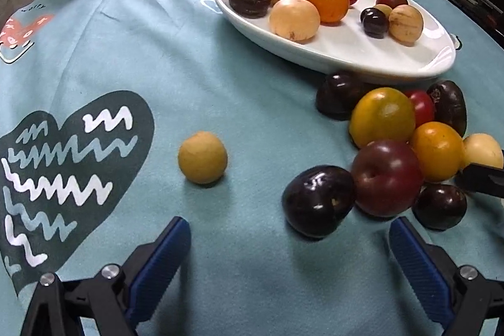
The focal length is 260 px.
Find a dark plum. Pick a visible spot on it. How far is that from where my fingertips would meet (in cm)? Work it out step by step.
Where the fingertips would meet: pixel (288, 213), depth ≈ 13.1 cm
Dark plum: pixel (317, 200), depth ≈ 10.8 cm
Forward = object depth − fingertip depth = 10.8 − 13.1 = -2.3 cm
Right of the fingertips ≈ 1.3 cm
Down from the fingertips ≈ -1.1 cm
Distance = √(forward² + right² + down²) = √((-2.3)² + 1.3² + (-1.1)²) = 2.9 cm
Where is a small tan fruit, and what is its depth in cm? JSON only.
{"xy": [201, 155], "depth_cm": 11.6}
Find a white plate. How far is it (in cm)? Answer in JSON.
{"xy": [343, 45], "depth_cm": 21.7}
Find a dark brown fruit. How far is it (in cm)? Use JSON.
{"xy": [250, 0], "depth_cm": 20.5}
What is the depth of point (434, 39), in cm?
24.2
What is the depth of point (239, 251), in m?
0.110
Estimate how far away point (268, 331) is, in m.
0.090
